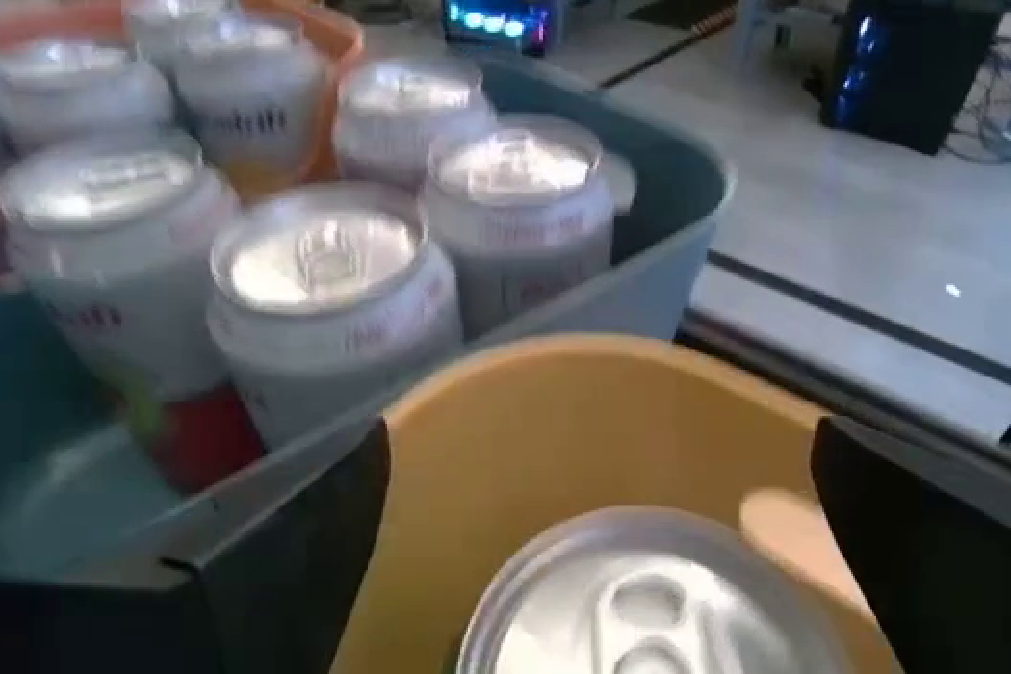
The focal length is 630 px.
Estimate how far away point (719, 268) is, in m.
1.79
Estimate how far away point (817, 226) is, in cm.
193.5
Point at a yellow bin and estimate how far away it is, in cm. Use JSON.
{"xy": [563, 426], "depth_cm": 15.3}
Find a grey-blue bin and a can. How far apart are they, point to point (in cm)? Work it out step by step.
Grey-blue bin: pixel (49, 484), depth ≈ 24.4 cm
Can: pixel (332, 316), depth ≈ 14.7 cm
Gap across the image ≈ 15.8 cm
Depth gap = 24.4 − 14.7 = 9.7 cm
Straight-line distance = √(gap across the image² + depth gap²) = √(15.8² + 9.7²) = 18.5 cm
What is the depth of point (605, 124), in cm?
25.5
